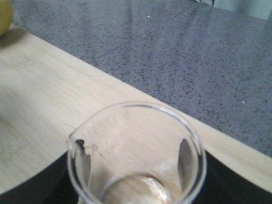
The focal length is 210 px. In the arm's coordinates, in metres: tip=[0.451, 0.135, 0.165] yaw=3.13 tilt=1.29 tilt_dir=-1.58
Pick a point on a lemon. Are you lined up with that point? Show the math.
Lemon: pixel (4, 17)
Going straight down, the gripper lands at: (138, 175)
Offset right in the picture ≈ -0.154 m
Offset up in the picture ≈ 0.182 m
Picture right, in the arm's axes = (cos(yaw), sin(yaw)) = (cos(3.13), sin(3.13)) = (-1.000, 0.012)
Picture up, in the arm's axes = (-sin(yaw), cos(yaw)) = (-0.012, -1.000)
Move = offset right × picture right + offset up × picture up = -0.154 × (-1.000, 0.012) + 0.182 × (-0.012, -1.000) = (0.152, -0.184) m
Target = tip + move = (0.451, 0.135) + (0.152, -0.184) = (0.603, -0.049) m
Distance to move = √(0.152² + (-0.184)²) = 0.239 m
Lined up (within 0.02 m)? 0.239 ≥ 0.02, so no
